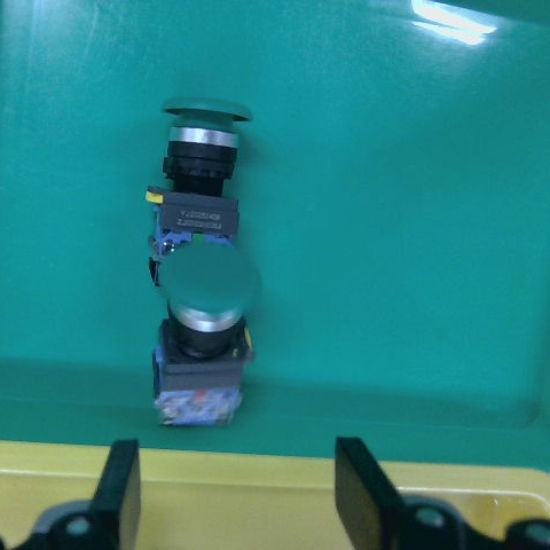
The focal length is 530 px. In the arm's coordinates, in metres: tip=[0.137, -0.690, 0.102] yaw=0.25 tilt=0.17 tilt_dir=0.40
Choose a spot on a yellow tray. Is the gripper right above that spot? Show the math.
Yellow tray: at (203, 499)
Spot straight below the gripper: (199, 399)
Gap right in the picture ≈ 0.007 m
Gap up in the picture ≈ -0.063 m
Picture right, in the arm's axes = (cos(yaw), sin(yaw)) = (cos(0.25), sin(0.25)) = (0.969, 0.247)
Picture up, in the arm's axes = (-sin(yaw), cos(yaw)) = (-0.247, 0.969)
Move = gap right × picture right + gap up × picture up = 0.007 × (0.969, 0.247) + (-0.063) × (-0.247, 0.969) = (0.022, -0.059) m
Goal = tip + move = (0.137, -0.690) + (0.022, -0.059) = (0.159, -0.749) m
Distance to move = √(0.022² + (-0.059)²) = 0.063 m
Lined up (within 0.02 m)? 0.063 ≥ 0.02, so no
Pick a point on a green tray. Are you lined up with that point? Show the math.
Green tray: at (397, 182)
Spot straight below the gripper: (199, 399)
Gap right in the picture ≈ 0.104 m
Gap up in the picture ≈ 0.092 m
Picture right, in the arm's axes = (cos(yaw), sin(yaw)) = (cos(0.25), sin(0.25)) = (0.969, 0.247)
Picture up, in the arm's axes = (-sin(yaw), cos(yaw)) = (-0.247, 0.969)
Move = gap right × picture right + gap up × picture up = 0.104 × (0.969, 0.247) + 0.092 × (-0.247, 0.969) = (0.078, 0.115) m
Goal = tip + move = (0.137, -0.690) + (0.078, 0.115) = (0.215, -0.575) m
Distance to move = √(0.078² + 0.115²) = 0.139 m
Lined up (within 0.02 m)? 0.139 ≥ 0.02, so no
